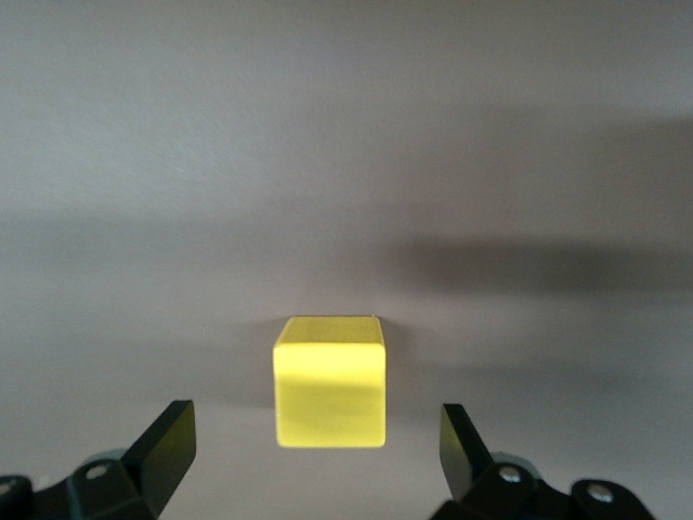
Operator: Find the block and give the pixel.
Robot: 330,381
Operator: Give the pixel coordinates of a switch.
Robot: No switch in this image.
